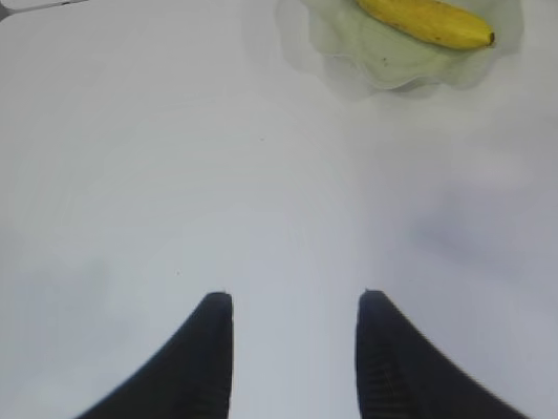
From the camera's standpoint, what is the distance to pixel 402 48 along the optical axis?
1.775 ft

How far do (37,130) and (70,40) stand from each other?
0.119 m

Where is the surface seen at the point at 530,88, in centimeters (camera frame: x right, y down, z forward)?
(24.9, -12.0, 51.0)

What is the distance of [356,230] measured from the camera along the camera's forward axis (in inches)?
18.63

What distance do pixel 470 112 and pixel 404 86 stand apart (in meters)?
0.070

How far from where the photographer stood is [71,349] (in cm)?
46.3

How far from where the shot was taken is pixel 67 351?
46.2 cm

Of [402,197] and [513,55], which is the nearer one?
[402,197]

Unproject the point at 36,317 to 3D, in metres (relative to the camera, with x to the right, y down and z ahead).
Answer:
(-0.220, 0.098, 0.477)

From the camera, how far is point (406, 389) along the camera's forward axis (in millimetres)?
80

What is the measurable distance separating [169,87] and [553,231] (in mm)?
401

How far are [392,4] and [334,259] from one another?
0.274m

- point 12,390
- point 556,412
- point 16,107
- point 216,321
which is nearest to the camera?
point 216,321

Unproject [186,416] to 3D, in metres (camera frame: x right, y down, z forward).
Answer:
(-0.013, 0.029, 0.075)

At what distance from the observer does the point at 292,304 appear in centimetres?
45.5

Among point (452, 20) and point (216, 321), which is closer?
point (216, 321)

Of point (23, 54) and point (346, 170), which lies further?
point (23, 54)

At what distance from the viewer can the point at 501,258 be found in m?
0.451

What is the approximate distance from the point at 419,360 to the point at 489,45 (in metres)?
0.482

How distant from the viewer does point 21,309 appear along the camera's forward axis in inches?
18.95

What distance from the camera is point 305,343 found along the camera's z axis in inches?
17.39

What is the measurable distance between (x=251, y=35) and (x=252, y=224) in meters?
0.223

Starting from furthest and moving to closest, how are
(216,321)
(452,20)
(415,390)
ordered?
(452,20), (216,321), (415,390)
